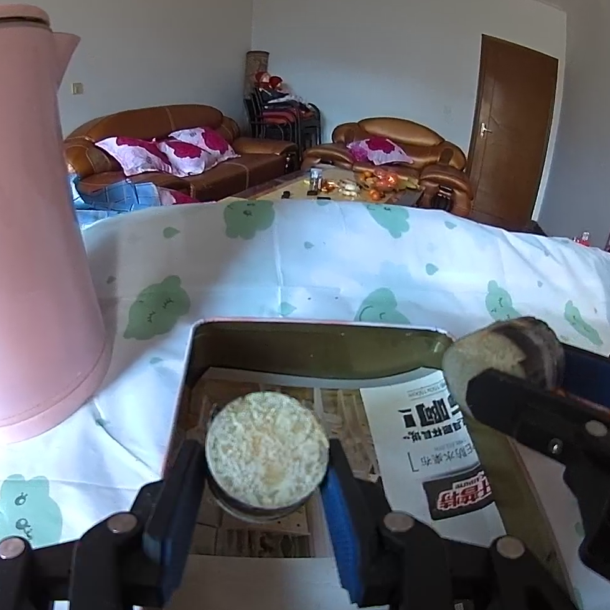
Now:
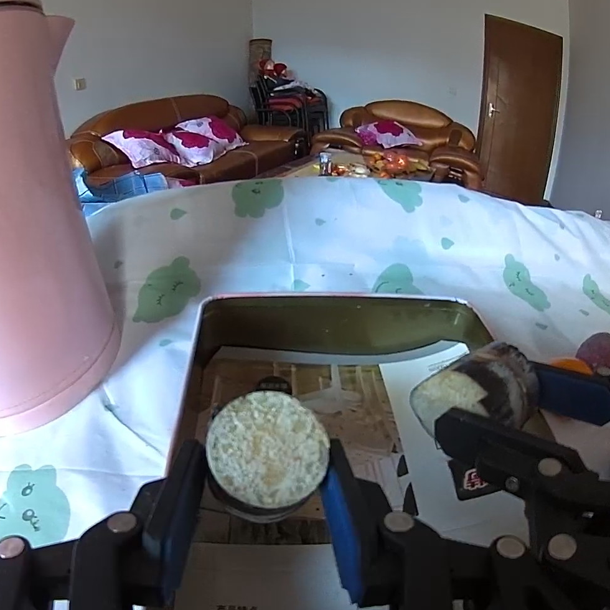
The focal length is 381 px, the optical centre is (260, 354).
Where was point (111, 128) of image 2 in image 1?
[105, 134]
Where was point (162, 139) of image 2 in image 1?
[155, 147]
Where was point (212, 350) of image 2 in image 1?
[201, 370]
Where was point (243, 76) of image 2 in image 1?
[239, 87]
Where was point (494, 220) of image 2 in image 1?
[479, 246]
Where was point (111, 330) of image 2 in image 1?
[103, 346]
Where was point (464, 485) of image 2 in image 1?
[438, 506]
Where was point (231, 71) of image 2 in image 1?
[227, 82]
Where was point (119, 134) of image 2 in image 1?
[113, 141]
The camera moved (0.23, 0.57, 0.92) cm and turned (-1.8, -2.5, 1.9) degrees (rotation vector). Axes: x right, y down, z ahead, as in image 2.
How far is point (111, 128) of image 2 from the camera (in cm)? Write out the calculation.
Match in image 1: (105, 134)
Lens distortion: too large to triangulate
Depth by eye ≈ 205.8 cm
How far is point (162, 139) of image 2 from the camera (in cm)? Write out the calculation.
Match in image 1: (155, 147)
Lens distortion: too large to triangulate
Depth by eye ≈ 210.2 cm
